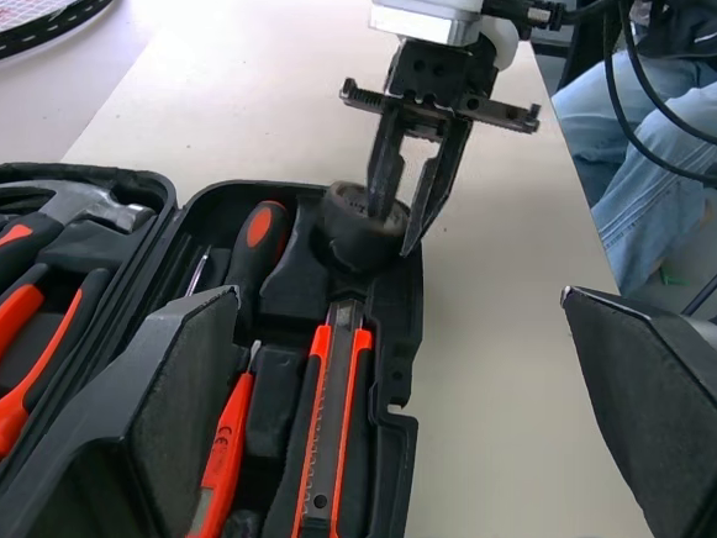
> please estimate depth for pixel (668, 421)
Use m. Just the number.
0.068
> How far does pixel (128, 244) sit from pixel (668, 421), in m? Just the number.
0.268
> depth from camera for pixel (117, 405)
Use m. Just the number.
0.062
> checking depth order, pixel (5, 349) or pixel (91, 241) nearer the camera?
pixel (5, 349)
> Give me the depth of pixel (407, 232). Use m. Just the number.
0.249
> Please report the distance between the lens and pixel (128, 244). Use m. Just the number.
0.271
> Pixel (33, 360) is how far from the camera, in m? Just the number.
0.228
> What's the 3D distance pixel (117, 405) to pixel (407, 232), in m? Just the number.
0.199
